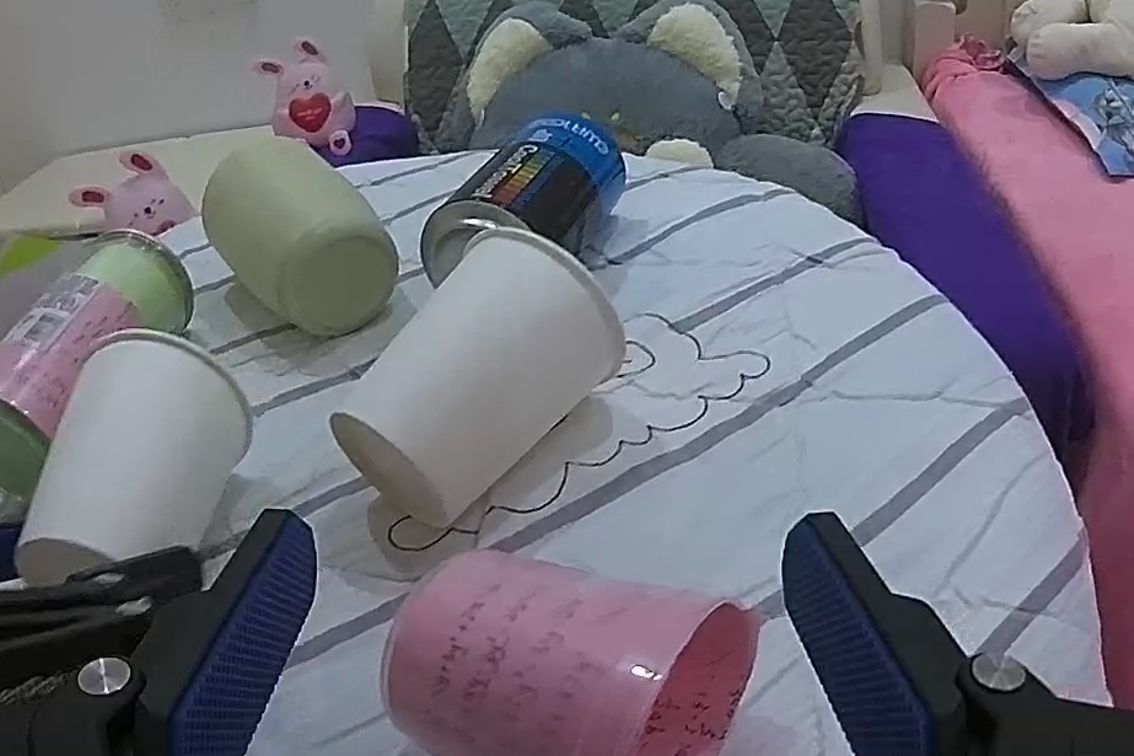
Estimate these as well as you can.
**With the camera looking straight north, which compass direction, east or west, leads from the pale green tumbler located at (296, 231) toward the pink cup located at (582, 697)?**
east

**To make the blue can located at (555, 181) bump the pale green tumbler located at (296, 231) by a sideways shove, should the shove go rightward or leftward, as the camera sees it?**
leftward

